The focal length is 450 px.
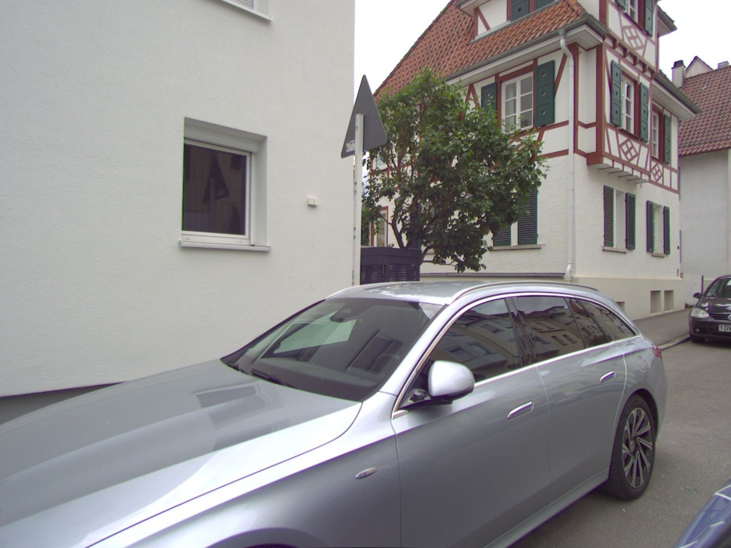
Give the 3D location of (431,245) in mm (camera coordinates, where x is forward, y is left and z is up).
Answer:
(8457, -1235, 502)

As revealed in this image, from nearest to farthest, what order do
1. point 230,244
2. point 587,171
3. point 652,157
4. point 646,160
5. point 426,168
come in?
point 230,244, point 426,168, point 587,171, point 646,160, point 652,157

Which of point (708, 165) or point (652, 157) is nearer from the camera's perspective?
point (652, 157)

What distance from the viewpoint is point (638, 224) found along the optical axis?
13.6m

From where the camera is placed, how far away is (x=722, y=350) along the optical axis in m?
8.75

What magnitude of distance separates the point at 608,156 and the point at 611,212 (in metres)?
1.71

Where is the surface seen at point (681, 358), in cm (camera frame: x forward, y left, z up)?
(811, -562, -145)

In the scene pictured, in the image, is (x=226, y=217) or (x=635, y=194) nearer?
(x=226, y=217)

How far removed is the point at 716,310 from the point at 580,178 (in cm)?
405

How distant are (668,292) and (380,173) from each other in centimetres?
1303

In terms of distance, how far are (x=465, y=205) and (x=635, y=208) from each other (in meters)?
8.63

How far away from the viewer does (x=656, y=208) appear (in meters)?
14.4

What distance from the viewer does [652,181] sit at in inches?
568

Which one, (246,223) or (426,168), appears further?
(426,168)

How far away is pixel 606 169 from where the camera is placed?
12.3 meters

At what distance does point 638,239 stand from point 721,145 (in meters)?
11.3

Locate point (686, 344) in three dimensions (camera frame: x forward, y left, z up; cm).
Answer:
(967, -682, -143)

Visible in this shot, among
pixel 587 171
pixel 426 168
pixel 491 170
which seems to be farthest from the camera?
pixel 587 171

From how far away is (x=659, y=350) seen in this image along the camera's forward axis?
8916 mm

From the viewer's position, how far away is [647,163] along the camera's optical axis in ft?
42.9

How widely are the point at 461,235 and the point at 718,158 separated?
20186 millimetres

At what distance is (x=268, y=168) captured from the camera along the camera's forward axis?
550 cm

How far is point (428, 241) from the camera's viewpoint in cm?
817
